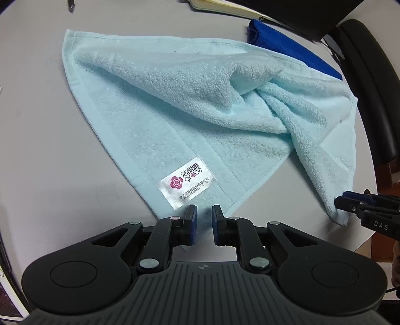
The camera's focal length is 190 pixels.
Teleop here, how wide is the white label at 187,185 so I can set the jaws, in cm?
Maybe 3.0 cm.

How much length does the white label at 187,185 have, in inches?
Around 2.0 in long.

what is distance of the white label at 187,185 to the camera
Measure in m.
It's 0.175 m away.

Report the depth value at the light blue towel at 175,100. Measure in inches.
That's 6.3 in.

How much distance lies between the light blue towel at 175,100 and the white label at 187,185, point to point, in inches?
3.1 in or so.

